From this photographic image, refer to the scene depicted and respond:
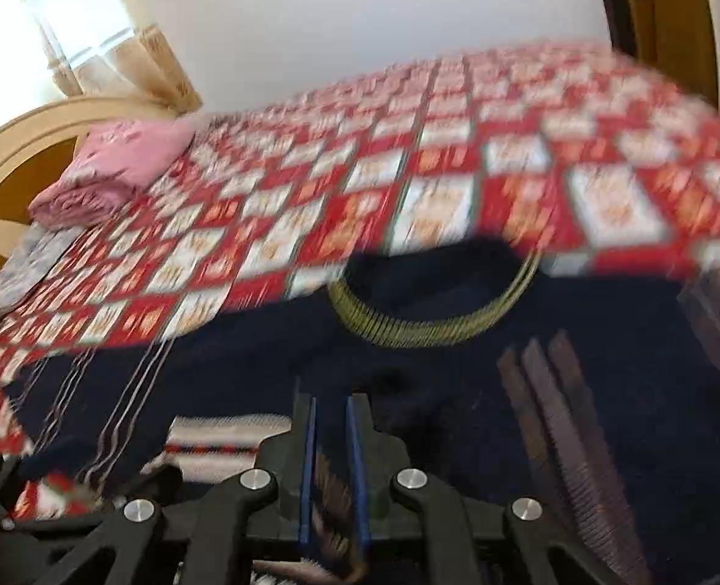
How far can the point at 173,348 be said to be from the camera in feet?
1.179

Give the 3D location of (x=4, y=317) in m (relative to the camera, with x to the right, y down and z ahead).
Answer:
(-1.044, 0.062, 0.746)

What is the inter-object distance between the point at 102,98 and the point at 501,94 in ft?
5.386

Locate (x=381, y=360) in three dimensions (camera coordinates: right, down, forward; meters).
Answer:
(0.015, 0.048, 0.264)

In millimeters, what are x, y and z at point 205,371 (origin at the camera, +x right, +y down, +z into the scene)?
(-135, 70, 308)

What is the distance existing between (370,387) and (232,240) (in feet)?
1.216

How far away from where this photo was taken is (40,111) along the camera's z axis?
97.0cm

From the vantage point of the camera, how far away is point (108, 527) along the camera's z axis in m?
0.051

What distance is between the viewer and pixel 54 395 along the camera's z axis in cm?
37.3

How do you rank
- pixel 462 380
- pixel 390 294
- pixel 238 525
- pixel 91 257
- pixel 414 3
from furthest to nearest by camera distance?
pixel 414 3 > pixel 91 257 > pixel 390 294 > pixel 462 380 > pixel 238 525

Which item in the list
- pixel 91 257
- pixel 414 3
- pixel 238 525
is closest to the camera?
pixel 238 525

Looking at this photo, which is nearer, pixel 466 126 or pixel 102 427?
pixel 102 427

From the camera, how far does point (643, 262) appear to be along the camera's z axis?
25.7 centimetres

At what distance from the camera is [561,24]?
1.540 meters

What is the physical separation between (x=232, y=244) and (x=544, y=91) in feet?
2.150

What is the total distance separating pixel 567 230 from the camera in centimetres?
31.9

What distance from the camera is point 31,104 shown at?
0.957 m

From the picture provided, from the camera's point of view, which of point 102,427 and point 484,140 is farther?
point 484,140

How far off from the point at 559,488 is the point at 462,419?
75 mm

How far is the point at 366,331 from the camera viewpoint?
0.925ft

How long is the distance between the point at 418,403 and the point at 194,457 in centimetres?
17.0

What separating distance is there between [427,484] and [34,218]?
1531 millimetres

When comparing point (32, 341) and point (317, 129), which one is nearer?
point (32, 341)
